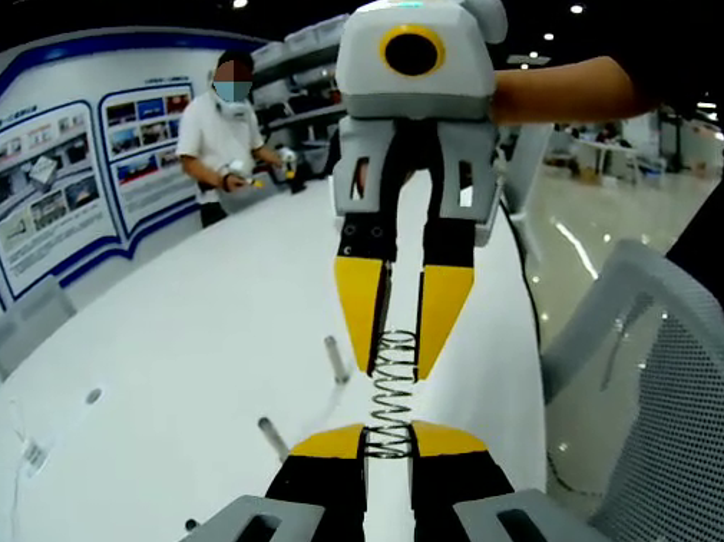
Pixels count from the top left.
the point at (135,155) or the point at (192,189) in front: the point at (135,155)
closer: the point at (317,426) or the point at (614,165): the point at (317,426)
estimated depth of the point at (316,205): 1.13 metres
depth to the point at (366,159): 0.14 metres
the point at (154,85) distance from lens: 1.66 metres
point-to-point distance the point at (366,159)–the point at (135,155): 2.43 metres
